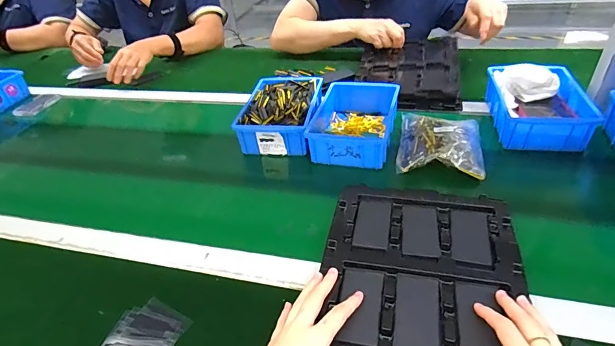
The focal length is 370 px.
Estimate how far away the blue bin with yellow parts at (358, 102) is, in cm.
69.9
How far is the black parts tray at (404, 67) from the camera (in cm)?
87.5
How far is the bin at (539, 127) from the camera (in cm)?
67.6
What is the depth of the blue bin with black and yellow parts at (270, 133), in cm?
74.8
